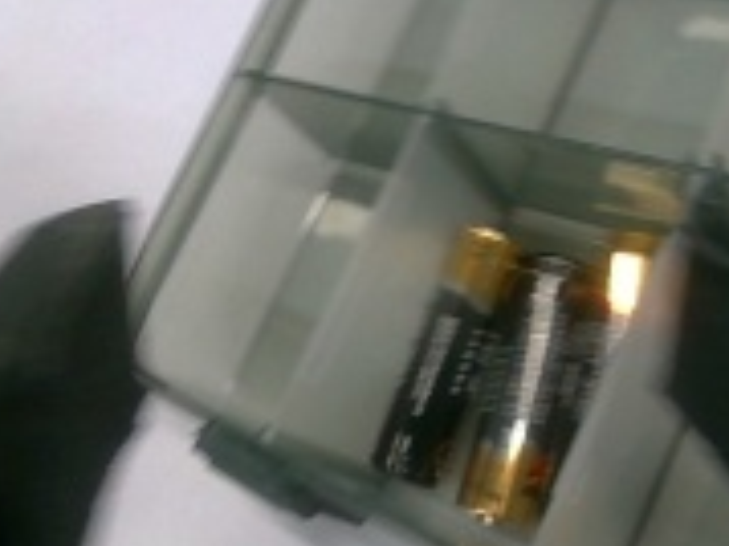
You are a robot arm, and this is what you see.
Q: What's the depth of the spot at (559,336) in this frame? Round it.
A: 6 inches.
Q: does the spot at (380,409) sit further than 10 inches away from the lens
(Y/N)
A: N.
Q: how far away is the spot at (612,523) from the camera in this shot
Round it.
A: 6 inches.
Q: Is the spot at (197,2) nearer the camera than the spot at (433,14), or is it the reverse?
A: The spot at (433,14).
